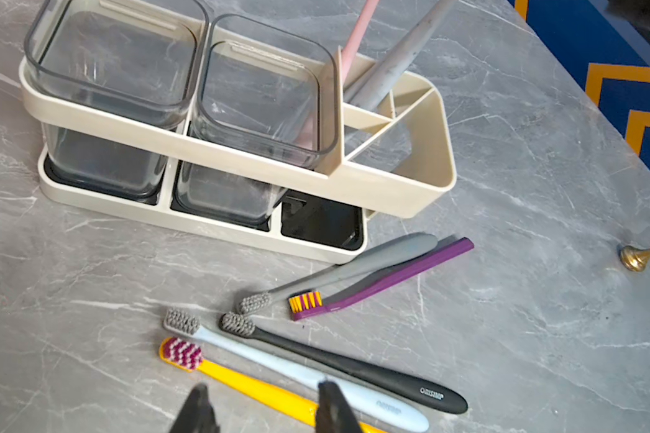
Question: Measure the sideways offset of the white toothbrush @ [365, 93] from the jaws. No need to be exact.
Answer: 6 cm right

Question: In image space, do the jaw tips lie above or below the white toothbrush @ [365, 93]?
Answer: below

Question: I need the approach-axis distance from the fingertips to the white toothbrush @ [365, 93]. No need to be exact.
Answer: 18 cm

